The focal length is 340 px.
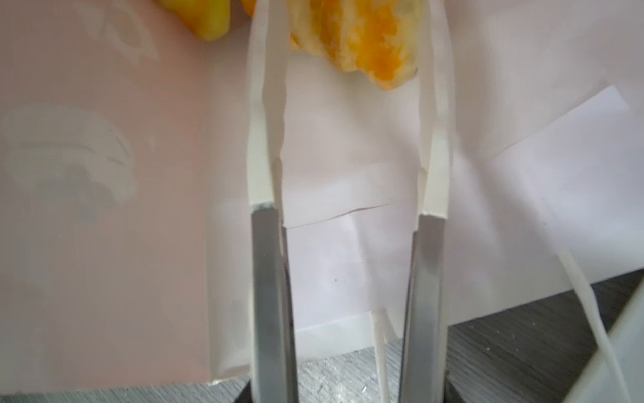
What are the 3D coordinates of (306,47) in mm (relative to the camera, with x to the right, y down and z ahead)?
(-6, -66, 156)

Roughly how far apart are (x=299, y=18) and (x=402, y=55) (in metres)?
0.05

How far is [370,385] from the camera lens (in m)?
0.16

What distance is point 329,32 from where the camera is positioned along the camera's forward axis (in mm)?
144

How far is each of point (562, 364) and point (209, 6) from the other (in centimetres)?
21.5

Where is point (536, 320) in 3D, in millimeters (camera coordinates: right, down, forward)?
(89, 46, 134)

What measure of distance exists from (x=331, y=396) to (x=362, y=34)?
0.16 m

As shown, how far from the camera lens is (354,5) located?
137 millimetres

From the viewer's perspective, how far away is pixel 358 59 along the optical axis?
0.14m

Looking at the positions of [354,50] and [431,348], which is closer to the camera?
[431,348]

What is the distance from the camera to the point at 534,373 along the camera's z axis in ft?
0.43

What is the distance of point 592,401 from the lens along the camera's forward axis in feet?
0.39

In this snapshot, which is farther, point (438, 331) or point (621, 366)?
point (621, 366)

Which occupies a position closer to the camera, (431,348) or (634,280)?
(431,348)

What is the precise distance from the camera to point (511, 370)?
13.6cm

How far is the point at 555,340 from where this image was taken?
13.0cm

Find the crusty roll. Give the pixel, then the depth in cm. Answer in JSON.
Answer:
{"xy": [342, 4], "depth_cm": 13.8}

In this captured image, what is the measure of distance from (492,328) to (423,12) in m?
0.13
